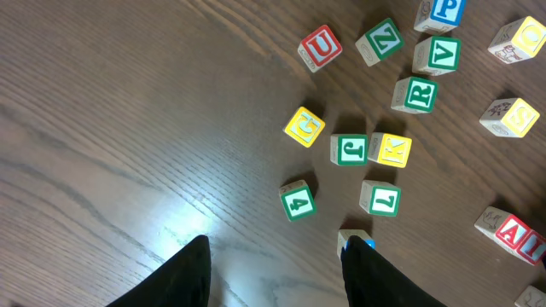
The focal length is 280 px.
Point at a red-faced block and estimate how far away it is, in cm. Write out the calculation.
Position in the image: (319, 48)
Edge pixels: (303, 59), (335, 37)
Size in the image = sqrt((335 - 303)^2 + (59 - 37)^2) = 39 px
Real size ≈ 3.6 cm
Distance from the camera = focal length * real size / size in the image = 280 * 3.6 / 39 = 25.8 cm
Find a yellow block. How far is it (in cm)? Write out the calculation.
Position in the image: (304, 128)
Edge pixels: (291, 118), (317, 136)
Size in the image = sqrt((317 - 291)^2 + (136 - 118)^2) = 32 px
Real size ≈ 3.1 cm
Distance from the camera = focal length * real size / size in the image = 280 * 3.1 / 32 = 27.1 cm
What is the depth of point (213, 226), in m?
0.306
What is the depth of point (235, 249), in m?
0.310
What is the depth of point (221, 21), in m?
0.284
